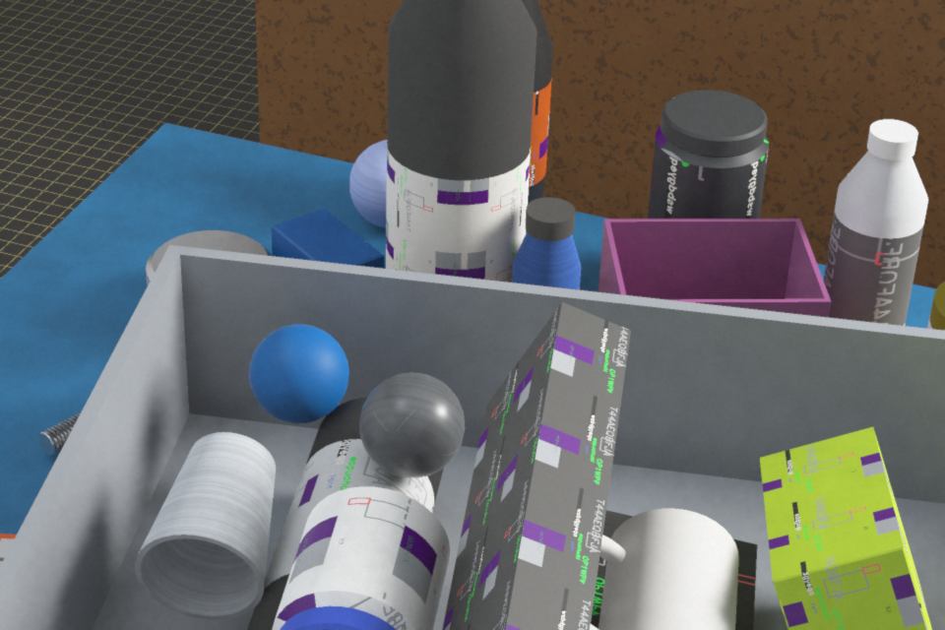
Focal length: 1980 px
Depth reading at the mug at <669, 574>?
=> Around 95.2cm
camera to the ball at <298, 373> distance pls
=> Around 110.4cm
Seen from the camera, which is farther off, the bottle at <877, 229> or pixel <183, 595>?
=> The bottle at <877, 229>
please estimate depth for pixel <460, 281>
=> Around 115.5cm
